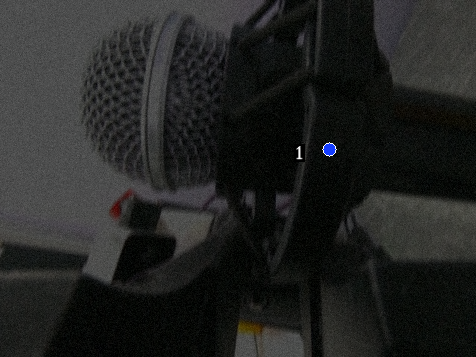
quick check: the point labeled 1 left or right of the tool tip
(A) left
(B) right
B

